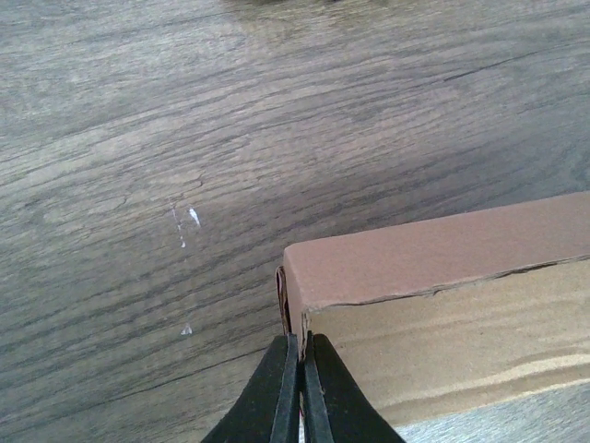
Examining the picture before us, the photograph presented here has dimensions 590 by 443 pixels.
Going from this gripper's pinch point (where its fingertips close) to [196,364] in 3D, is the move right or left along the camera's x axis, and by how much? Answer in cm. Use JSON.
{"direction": "left", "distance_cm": 5.4}

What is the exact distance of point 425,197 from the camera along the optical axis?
0.723 feet

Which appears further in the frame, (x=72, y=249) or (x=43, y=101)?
(x=43, y=101)

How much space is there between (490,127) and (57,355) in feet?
0.949

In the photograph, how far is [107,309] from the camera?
0.193 metres

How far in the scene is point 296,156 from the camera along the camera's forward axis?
0.735 feet

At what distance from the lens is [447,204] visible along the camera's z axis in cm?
22.0

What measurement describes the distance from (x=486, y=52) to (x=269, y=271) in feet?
0.712

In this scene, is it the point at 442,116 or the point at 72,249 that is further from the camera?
the point at 442,116

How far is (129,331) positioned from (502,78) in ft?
0.939

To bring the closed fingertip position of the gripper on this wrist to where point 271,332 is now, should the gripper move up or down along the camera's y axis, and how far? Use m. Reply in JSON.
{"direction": "down", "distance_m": 0.023}

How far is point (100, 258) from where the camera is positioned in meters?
0.201

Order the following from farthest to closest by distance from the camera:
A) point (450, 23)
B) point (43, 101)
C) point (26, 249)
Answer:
1. point (450, 23)
2. point (43, 101)
3. point (26, 249)

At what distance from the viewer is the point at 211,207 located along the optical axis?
21.2 cm

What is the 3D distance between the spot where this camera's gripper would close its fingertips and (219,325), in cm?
11.0

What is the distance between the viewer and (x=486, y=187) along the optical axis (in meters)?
0.225

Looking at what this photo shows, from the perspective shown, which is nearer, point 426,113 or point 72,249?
point 72,249

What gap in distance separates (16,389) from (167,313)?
8.1cm

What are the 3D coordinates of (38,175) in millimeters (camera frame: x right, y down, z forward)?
(-155, -29, 212)

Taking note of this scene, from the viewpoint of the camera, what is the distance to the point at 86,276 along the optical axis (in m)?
0.197

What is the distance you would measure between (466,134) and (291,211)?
12.7cm

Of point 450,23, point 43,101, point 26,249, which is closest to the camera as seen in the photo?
point 26,249

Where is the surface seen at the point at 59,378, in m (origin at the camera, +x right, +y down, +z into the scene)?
(-0.122, 0.079, 0.183)

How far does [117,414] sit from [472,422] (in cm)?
18.2

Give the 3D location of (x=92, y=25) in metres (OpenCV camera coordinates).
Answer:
(-0.141, -0.136, 0.244)

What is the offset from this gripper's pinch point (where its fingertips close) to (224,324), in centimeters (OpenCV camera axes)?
(-4.1, 1.9, 9.9)

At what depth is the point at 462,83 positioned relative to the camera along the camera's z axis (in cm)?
24.5
